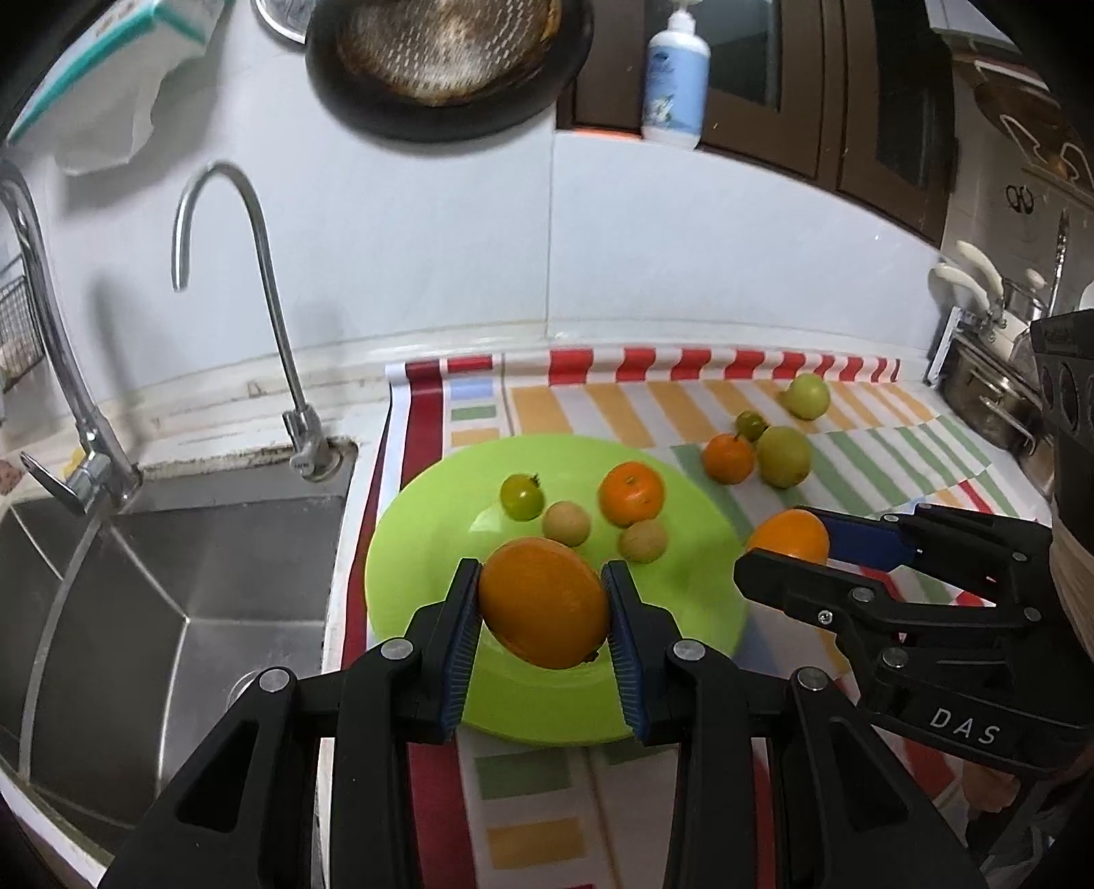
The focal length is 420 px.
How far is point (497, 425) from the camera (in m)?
0.36
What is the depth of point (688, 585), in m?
0.23
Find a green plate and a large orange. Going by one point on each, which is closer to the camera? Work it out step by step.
Green plate: pixel (446, 517), depth: about 25.9 cm
Large orange: pixel (541, 600), depth: about 9.8 cm
Compare the depths: 9.8 < 25.9
Closer to the camera: large orange
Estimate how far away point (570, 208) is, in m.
0.32
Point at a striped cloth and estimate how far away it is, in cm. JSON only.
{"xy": [503, 813], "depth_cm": 13.8}
